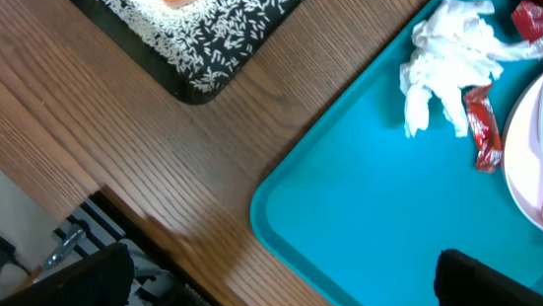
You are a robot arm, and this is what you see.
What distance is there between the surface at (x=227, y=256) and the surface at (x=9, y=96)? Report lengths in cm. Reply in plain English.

Best guess: 26.5 centimeters.

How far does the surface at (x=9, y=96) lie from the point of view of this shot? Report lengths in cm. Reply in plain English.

Estimated at 31.7 centimeters.

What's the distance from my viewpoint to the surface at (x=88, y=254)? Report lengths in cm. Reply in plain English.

I'd say 32.8 centimeters.

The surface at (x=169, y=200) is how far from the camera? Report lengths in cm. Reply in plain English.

About 33.2 centimeters.

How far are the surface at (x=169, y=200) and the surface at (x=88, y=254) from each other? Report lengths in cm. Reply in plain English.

It's about 9.5 centimeters.

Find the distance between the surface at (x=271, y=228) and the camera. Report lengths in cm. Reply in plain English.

Looks like 32.7 centimeters.

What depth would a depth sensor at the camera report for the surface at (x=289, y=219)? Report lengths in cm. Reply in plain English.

It's 32.6 centimeters away.

